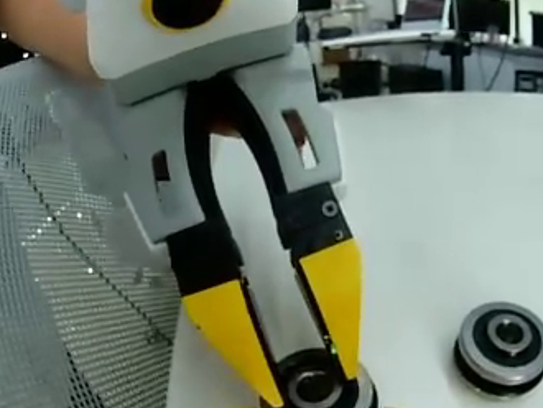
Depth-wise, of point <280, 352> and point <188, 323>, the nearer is point <280, 352>.
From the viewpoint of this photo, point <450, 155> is 31.1 cm away.
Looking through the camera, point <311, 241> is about 11.5 cm away.
